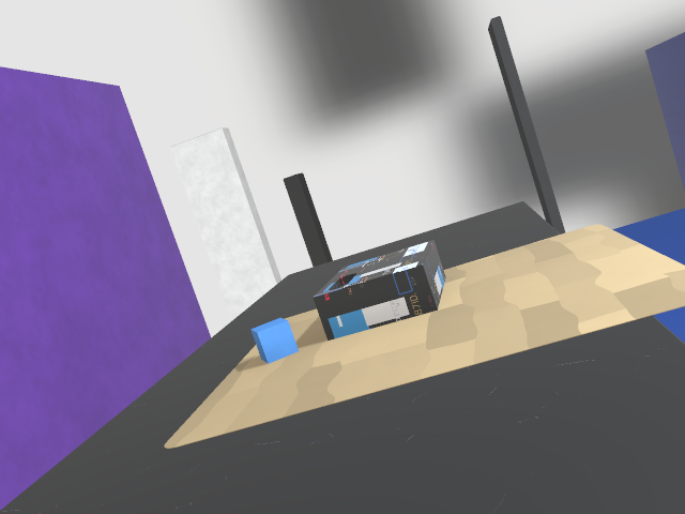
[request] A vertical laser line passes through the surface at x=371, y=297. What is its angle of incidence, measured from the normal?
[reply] approx. 90 degrees
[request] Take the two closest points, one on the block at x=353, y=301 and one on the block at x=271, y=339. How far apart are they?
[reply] approx. 3.2 centimetres
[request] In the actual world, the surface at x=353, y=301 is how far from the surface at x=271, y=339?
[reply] approx. 9.5 centimetres
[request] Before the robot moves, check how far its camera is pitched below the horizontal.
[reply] approx. 6 degrees
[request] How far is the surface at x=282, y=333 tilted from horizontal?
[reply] approx. 90 degrees
